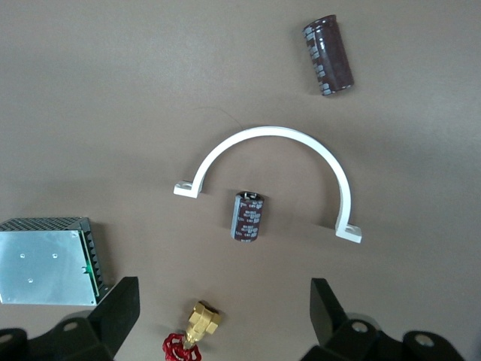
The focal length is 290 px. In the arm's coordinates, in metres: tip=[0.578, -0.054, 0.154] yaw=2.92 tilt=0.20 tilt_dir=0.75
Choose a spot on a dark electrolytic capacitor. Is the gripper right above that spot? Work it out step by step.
Dark electrolytic capacitor: at (249, 216)
Where the gripper would land: (247, 212)
Gap right in the image ≈ 0.001 m
Gap up in the image ≈ -0.005 m
Image right, in the arm's axes = (cos(yaw), sin(yaw)) = (cos(2.92), sin(2.92)) = (-0.976, 0.220)
Image up, in the arm's axes = (-sin(yaw), cos(yaw)) = (-0.220, -0.976)
Move = gap right · image right + gap up · image up = 0.001 · (-0.976, 0.220) + (-0.005) · (-0.220, -0.976) = (0.000, 0.005) m
New position = tip + move = (0.578, -0.054) + (0.000, 0.005) = (0.578, -0.049) m
Length of the move = √(0.000² + 0.005²) = 0.005 m
Lined up (within 0.02 m)? 0.005 < 0.02, so yes
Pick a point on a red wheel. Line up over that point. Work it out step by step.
Red wheel: at (179, 350)
Where the gripper would land: (247, 212)
Gap right in the image ≈ -0.088 m
Gap up in the image ≈ -0.187 m
Image right, in the arm's axes = (cos(yaw), sin(yaw)) = (cos(2.92), sin(2.92)) = (-0.976, 0.220)
Image up, in the arm's axes = (-sin(yaw), cos(yaw)) = (-0.220, -0.976)
Move = gap right · image right + gap up · image up = -0.088 · (-0.976, 0.220) + (-0.187) · (-0.220, -0.976) = (0.127, 0.163) m
New position = tip + move = (0.578, -0.054) + (0.127, 0.163) = (0.705, 0.109) m
Length of the move = √(0.127² + 0.163²) = 0.207 m
Lined up to begin with (within 0.02 m)? 0.207 ≥ 0.02, so no
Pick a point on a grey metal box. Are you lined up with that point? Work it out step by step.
Grey metal box: at (45, 259)
Where the gripper would land: (247, 212)
Gap right in the image ≈ -0.233 m
Gap up in the image ≈ -0.063 m
Image right, in the arm's axes = (cos(yaw), sin(yaw)) = (cos(2.92), sin(2.92)) = (-0.976, 0.220)
Image up, in the arm's axes = (-sin(yaw), cos(yaw)) = (-0.220, -0.976)
Move = gap right · image right + gap up · image up = -0.233 · (-0.976, 0.220) + (-0.063) · (-0.220, -0.976) = (0.241, 0.010) m
New position = tip + move = (0.578, -0.054) + (0.241, 0.010) = (0.819, -0.044) m
Length of the move = √(0.241² + 0.010²) = 0.241 m
Lined up (within 0.02 m)? 0.241 ≥ 0.02, so no
